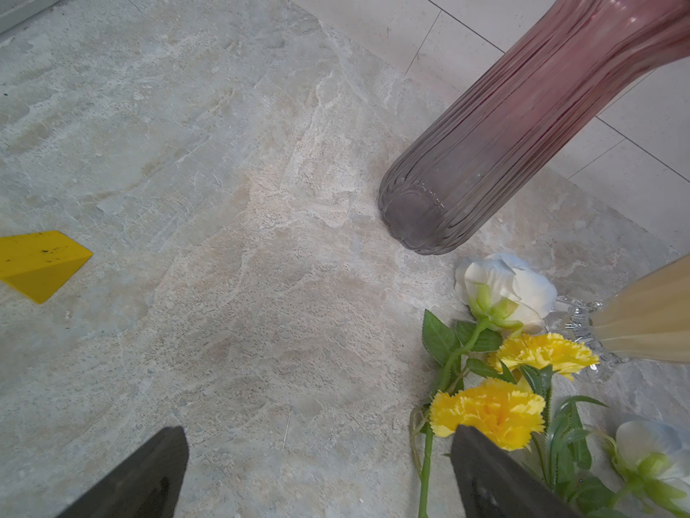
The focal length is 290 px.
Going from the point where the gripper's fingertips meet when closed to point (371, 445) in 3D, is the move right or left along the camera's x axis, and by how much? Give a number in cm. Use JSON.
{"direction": "right", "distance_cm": 2.7}

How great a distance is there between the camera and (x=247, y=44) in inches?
13.27

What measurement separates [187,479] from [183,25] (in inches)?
15.69

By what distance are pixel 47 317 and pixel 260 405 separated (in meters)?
0.141

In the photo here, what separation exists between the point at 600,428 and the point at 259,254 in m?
0.370

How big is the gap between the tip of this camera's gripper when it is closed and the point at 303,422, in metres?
0.117

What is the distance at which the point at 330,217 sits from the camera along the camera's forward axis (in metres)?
0.279

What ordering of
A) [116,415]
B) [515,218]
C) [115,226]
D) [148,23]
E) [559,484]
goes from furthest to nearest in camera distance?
[515,218], [148,23], [559,484], [115,226], [116,415]

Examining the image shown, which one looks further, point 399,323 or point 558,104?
point 399,323

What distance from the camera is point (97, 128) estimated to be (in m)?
0.223

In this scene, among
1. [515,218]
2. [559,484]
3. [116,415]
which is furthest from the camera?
[515,218]

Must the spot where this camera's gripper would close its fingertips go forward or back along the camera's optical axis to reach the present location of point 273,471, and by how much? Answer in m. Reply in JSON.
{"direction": "forward", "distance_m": 0.083}

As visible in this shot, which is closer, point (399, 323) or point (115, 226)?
point (115, 226)

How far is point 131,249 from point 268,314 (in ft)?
0.351

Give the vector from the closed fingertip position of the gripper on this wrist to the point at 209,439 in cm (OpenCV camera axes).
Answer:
(-7.6, 5.1, 7.6)

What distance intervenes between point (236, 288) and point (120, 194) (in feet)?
0.365

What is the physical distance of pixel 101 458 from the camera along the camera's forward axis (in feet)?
0.476

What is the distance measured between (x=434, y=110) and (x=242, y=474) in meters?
0.457

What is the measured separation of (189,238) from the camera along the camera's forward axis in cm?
21.7

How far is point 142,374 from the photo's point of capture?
0.169m

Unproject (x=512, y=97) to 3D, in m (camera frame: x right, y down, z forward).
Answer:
(0.111, -0.101, 0.208)

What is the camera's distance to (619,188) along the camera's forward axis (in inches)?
20.94

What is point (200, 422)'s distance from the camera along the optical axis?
0.171 meters

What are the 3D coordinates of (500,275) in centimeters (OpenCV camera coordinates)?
(13.4, 1.4, 26.4)

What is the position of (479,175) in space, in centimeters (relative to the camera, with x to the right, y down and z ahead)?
(10.4, -6.0, 23.9)

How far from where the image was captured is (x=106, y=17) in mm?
274

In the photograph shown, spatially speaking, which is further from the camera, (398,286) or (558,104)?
(398,286)
